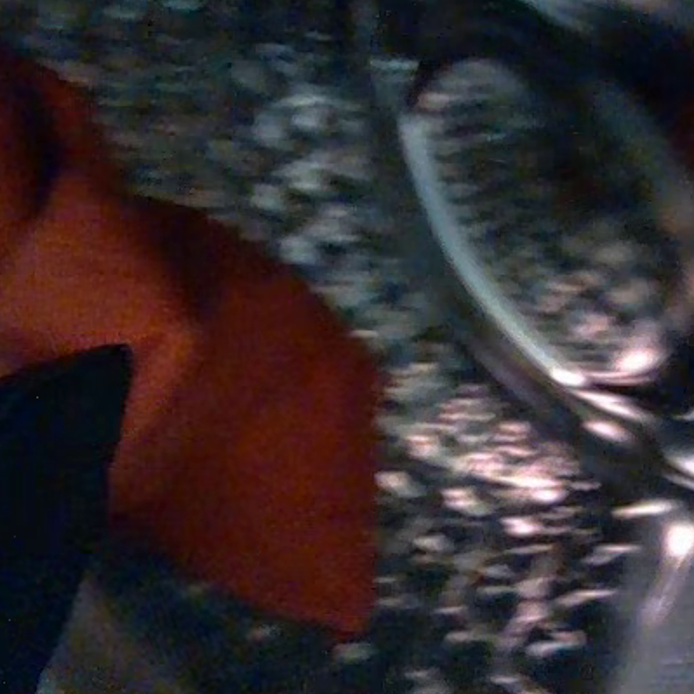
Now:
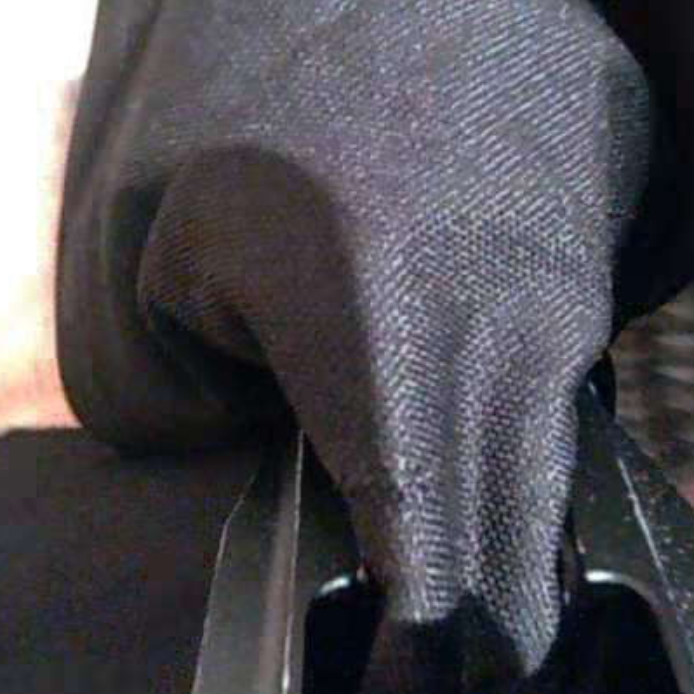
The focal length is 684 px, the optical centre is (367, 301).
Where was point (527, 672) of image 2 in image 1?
out of view
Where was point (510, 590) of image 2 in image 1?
out of view
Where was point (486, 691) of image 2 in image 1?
out of view
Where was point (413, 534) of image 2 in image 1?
out of view
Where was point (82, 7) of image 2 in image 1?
out of view
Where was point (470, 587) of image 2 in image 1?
out of view
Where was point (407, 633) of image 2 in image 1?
out of view
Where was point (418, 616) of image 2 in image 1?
out of view
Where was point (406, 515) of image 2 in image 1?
out of view
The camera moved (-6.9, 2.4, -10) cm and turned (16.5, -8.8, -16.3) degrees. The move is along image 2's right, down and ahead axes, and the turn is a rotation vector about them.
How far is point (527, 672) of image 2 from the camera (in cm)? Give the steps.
Match in image 1: out of view, so can't triangulate
Estimated depth ≈ 6.8 cm
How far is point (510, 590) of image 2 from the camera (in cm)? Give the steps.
Match in image 1: out of view, so can't triangulate
Estimated depth ≈ 6.9 cm
